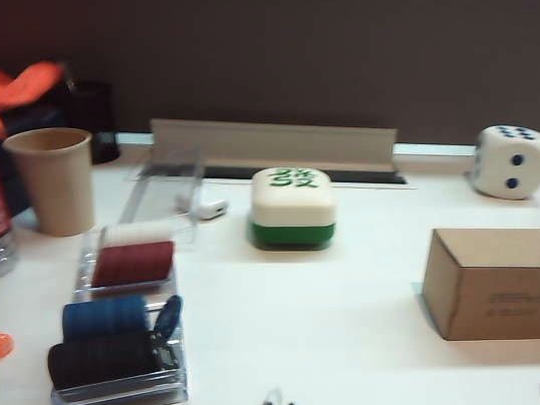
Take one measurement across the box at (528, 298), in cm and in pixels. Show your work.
True size ~ 9.0 cm
Opposite edges: (528, 229), (528, 339)
Size in the image = 339 - 229 = 110 px
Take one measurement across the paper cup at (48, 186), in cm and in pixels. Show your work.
True size ~ 10.6 cm
Opposite edges: (47, 129), (50, 235)
Size in the image = sqrt((50 - 47)**2 + (235 - 129)**2) = 106 px
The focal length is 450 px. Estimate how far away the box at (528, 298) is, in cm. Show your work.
Distance from the camera = focal length * true size / size in the image = 450 * 9.0 / 110 = 36.8 cm
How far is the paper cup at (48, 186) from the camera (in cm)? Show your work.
Distance from the camera = focal length * true size / size in the image = 450 * 10.6 / 106 = 45.0 cm
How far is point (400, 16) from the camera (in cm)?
63.8
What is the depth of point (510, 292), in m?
0.34
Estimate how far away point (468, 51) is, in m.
0.67
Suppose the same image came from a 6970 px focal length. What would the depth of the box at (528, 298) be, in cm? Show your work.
Distance from the camera = focal length * true size / size in the image = 6970 * 9.0 / 110 = 570.3 cm
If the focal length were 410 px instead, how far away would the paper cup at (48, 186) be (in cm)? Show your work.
Distance from the camera = focal length * true size / size in the image = 410 * 10.6 / 106 = 41.0 cm
